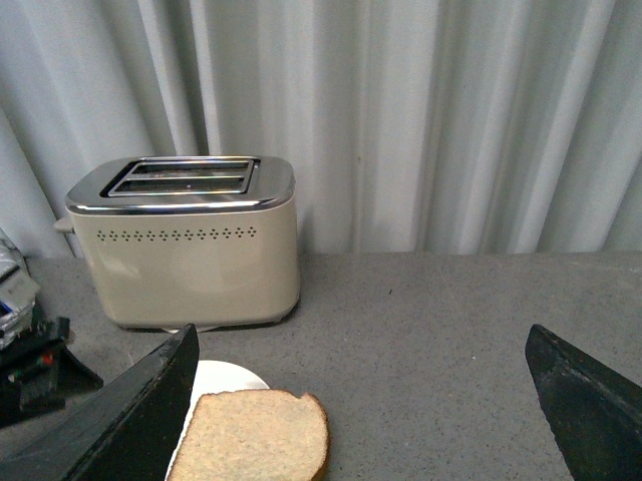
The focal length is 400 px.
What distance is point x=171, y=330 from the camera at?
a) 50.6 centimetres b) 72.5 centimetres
a

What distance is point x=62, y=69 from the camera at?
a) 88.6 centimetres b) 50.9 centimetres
b

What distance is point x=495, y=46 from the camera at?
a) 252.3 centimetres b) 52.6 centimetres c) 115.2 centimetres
b

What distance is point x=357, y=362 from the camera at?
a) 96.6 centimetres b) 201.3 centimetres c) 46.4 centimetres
c

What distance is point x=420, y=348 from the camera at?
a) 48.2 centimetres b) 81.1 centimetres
a

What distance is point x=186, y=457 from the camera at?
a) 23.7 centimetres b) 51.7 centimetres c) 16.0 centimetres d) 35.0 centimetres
d

